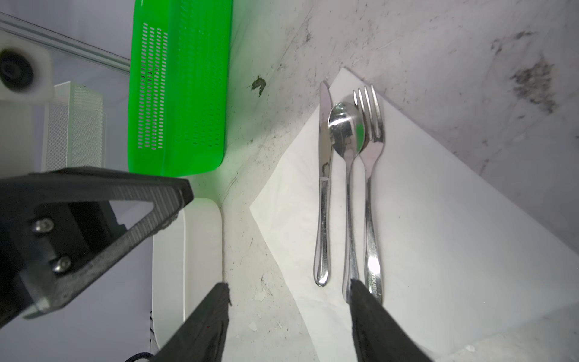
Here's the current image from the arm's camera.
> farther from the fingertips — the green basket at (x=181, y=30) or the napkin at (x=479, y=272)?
The green basket
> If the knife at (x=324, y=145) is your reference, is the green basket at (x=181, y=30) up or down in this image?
Up
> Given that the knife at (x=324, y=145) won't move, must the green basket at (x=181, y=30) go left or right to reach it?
Right
